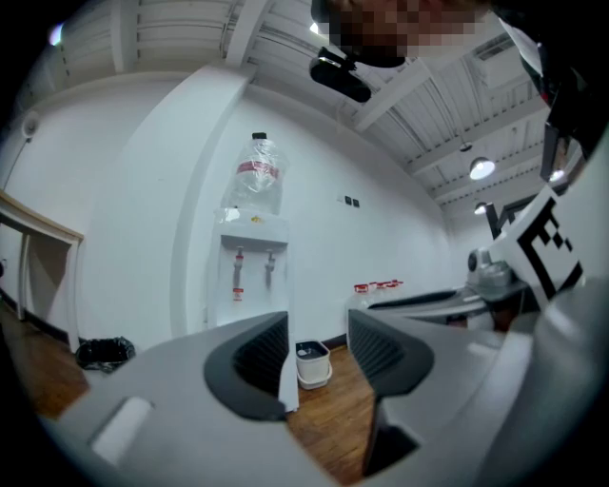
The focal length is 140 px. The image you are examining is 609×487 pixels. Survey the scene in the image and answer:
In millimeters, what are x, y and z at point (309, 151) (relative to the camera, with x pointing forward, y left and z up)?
(1286, -23, 887)

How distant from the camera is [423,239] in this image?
237.7 centimetres

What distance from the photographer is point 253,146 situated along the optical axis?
0.594 metres

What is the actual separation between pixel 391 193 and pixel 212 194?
2.299 metres

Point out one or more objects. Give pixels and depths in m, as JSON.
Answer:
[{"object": "bottle", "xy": [254, 185], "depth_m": 0.554}]

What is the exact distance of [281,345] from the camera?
0.093 metres

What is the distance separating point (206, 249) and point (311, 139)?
1.442 meters

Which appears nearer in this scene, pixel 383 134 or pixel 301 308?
pixel 301 308

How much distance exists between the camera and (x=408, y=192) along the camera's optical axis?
2.435 m

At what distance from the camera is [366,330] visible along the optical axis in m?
0.079

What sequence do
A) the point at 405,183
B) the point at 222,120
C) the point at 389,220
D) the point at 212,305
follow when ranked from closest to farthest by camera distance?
the point at 212,305
the point at 222,120
the point at 389,220
the point at 405,183

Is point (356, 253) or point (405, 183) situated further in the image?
point (405, 183)

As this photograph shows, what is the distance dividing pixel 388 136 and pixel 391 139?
0.310 ft

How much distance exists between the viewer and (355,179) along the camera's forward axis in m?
1.560

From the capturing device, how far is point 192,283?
630 mm

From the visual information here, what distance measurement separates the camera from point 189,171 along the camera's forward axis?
1.772 feet

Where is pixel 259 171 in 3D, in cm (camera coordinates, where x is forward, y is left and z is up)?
(56.9, 20.9, 30.1)

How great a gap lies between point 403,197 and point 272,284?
2.719 m
